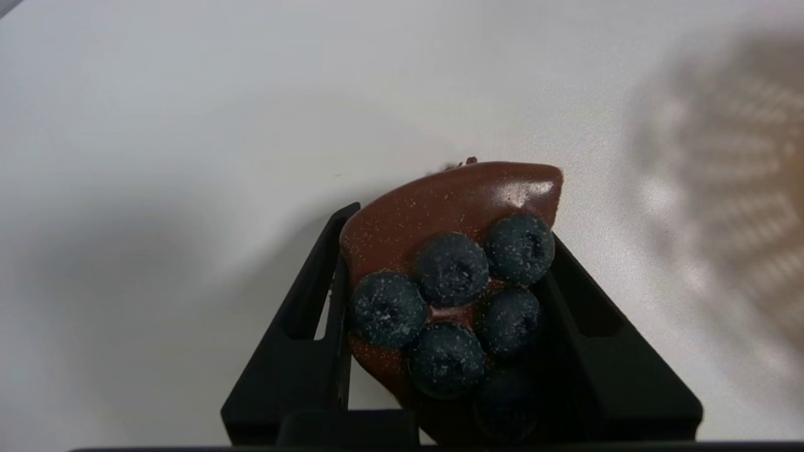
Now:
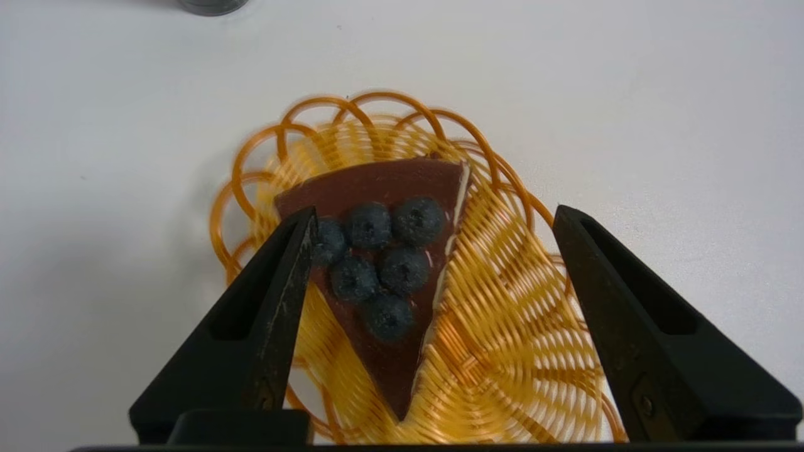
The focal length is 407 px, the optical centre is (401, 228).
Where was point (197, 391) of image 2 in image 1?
on the gripper
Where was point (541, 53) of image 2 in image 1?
out of view
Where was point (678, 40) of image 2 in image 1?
out of view
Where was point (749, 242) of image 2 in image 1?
out of view
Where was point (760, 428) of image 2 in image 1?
on the gripper
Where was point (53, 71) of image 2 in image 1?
[370, 21]
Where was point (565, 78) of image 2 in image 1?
out of view
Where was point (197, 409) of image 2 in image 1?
on the gripper
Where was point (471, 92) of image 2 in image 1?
out of view
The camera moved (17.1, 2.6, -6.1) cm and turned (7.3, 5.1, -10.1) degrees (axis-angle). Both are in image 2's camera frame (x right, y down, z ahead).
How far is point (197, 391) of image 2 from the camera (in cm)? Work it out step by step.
Match in image 1: it moves with the camera, so can't triangulate
Estimated depth: about 6.5 cm
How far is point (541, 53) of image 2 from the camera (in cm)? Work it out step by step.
Match in image 1: out of view, so can't triangulate
Estimated depth: about 24.1 cm
